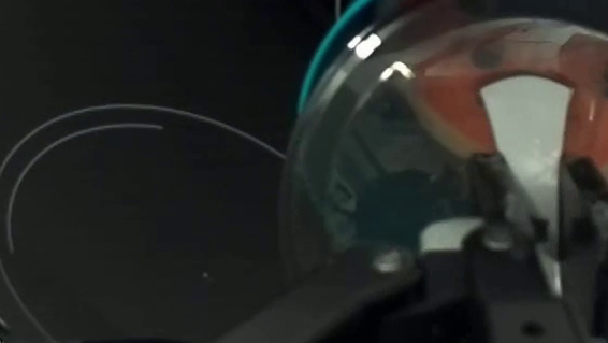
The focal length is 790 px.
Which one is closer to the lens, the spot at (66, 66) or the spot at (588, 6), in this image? the spot at (588, 6)
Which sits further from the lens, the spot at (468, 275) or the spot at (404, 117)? the spot at (404, 117)
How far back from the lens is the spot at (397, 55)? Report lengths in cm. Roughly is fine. approximately 16 cm
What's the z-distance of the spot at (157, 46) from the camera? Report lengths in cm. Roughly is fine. approximately 29 cm
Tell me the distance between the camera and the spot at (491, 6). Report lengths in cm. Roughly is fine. approximately 15 cm
